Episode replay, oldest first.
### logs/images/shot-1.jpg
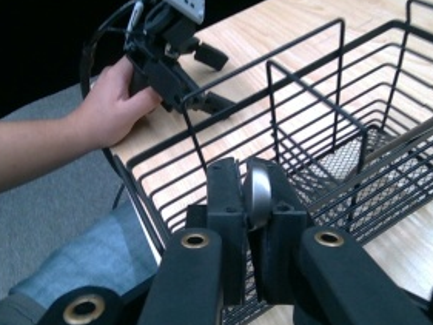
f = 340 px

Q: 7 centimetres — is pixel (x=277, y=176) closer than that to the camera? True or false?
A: false
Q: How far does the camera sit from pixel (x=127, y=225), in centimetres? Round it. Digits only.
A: 39
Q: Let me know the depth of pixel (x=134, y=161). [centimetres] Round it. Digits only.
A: 19
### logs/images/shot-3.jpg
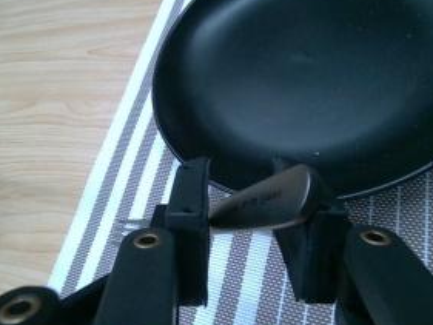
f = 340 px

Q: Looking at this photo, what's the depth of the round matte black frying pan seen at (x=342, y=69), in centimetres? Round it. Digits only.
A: 21
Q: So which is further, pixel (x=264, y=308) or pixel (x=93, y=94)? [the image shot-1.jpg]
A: pixel (x=93, y=94)
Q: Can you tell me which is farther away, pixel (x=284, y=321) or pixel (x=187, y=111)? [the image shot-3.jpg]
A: pixel (x=187, y=111)
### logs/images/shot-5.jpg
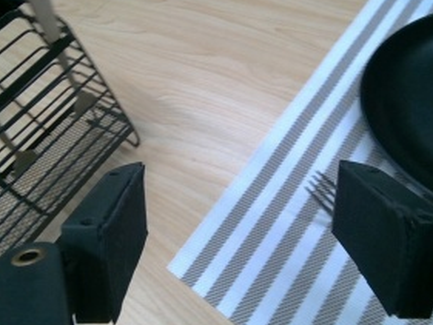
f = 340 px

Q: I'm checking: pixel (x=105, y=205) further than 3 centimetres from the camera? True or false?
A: true
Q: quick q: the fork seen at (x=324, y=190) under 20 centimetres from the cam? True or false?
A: false
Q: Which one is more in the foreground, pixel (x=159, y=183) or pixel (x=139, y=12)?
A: pixel (x=159, y=183)
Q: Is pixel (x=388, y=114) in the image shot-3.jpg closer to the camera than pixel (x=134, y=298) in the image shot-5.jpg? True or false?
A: true
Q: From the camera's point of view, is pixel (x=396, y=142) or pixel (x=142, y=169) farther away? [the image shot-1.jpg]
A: pixel (x=142, y=169)
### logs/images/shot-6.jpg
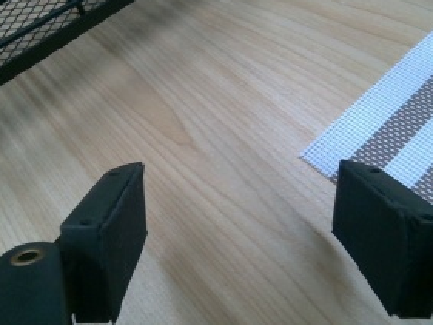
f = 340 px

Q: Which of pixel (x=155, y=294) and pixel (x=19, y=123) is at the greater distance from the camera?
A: pixel (x=19, y=123)
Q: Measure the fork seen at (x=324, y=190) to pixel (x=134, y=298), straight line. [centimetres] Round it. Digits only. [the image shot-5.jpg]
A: 16
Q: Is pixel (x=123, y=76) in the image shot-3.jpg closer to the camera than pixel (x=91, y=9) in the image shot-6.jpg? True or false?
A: false
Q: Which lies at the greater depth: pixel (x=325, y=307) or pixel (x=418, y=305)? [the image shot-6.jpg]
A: pixel (x=325, y=307)
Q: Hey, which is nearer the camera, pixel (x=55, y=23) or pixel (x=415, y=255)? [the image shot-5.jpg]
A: pixel (x=415, y=255)
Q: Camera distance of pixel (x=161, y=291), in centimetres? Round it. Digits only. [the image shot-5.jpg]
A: 24
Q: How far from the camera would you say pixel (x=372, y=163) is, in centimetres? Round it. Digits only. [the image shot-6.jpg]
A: 12
